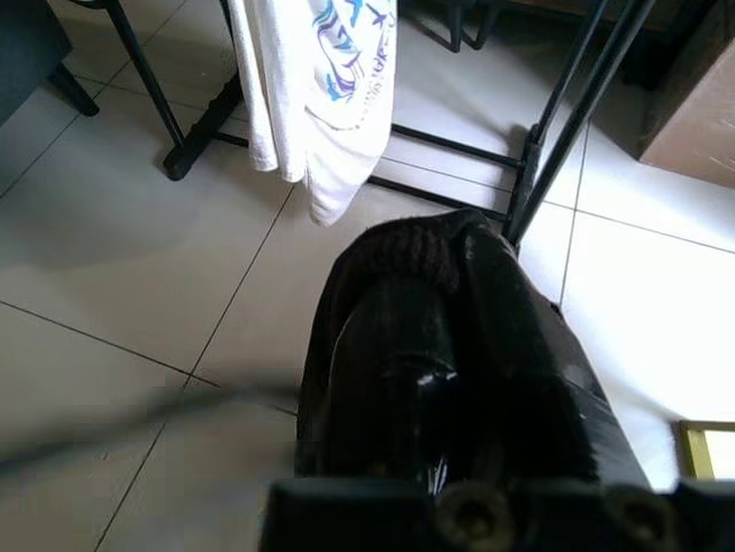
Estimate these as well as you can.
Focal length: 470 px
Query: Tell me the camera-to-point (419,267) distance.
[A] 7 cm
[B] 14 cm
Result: A
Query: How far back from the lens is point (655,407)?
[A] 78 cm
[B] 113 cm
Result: A
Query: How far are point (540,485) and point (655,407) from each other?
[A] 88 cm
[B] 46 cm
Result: A
